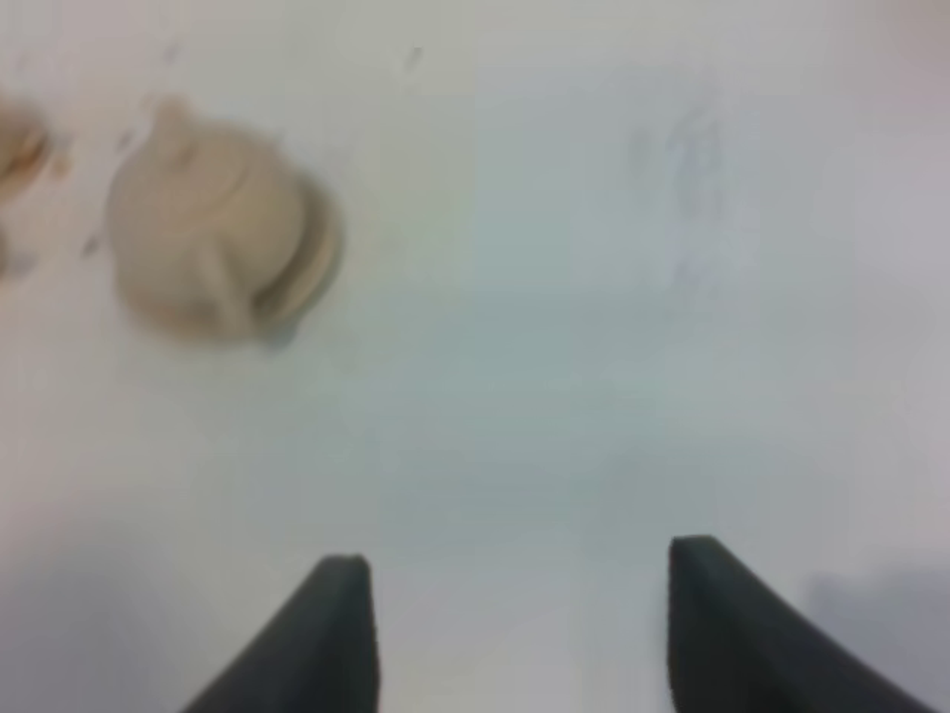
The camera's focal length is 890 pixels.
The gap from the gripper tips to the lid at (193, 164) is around 33 centimeters.
